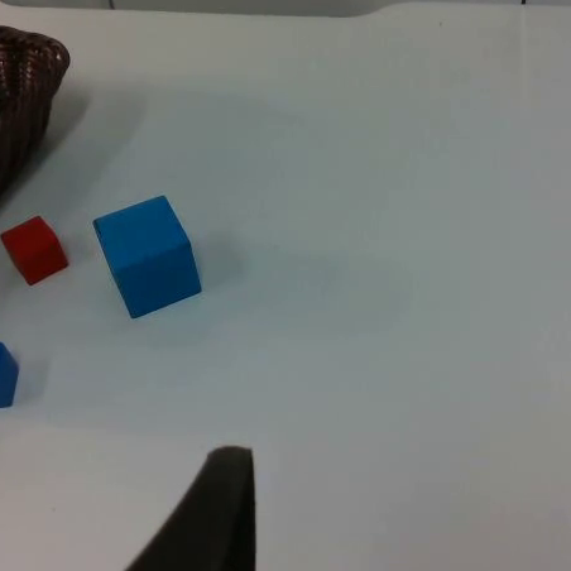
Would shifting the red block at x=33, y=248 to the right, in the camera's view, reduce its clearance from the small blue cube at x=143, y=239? Yes.
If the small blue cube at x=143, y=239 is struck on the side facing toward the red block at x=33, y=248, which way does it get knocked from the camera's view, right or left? Right.
